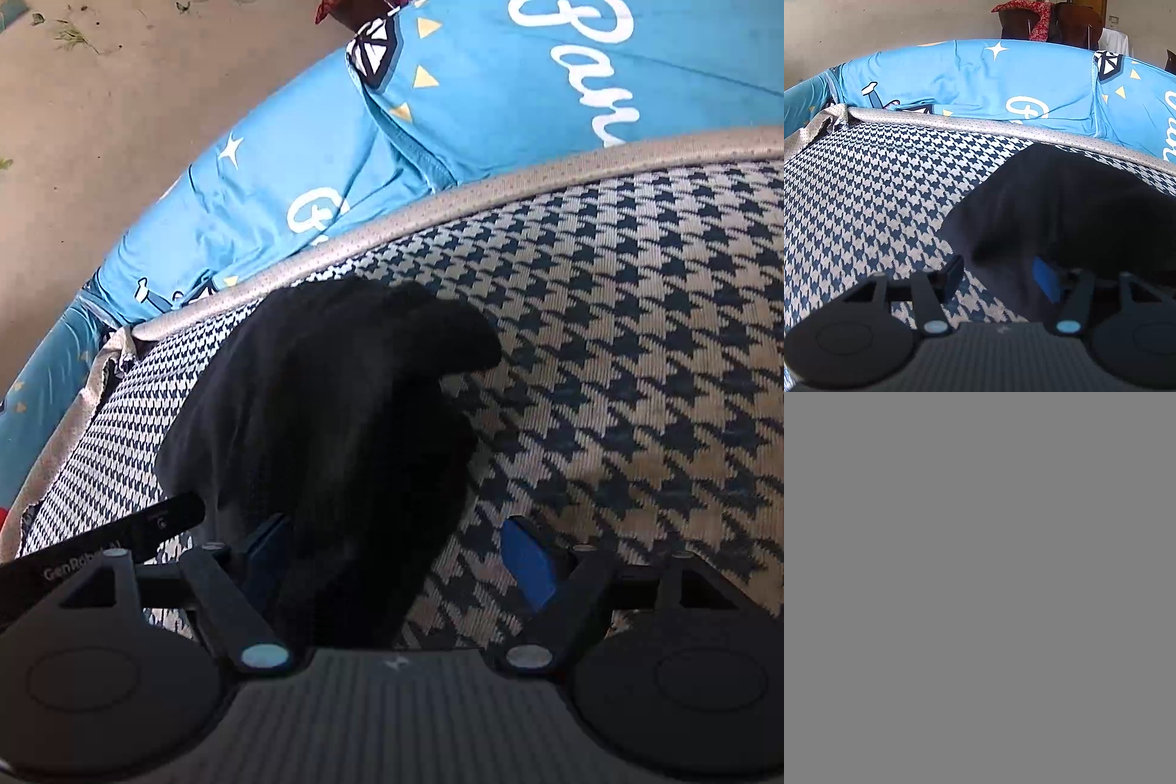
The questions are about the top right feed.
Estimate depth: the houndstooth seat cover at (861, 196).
It's roughly 29.1 cm from the lens.

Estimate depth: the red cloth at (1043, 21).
It's roughly 105.8 cm from the lens.

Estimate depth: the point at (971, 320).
It's roughly 16.5 cm from the lens.

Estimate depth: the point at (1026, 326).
It's roughly 5.7 cm from the lens.

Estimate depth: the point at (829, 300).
It's roughly 17.3 cm from the lens.

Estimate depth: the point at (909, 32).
It's roughly 101.2 cm from the lens.

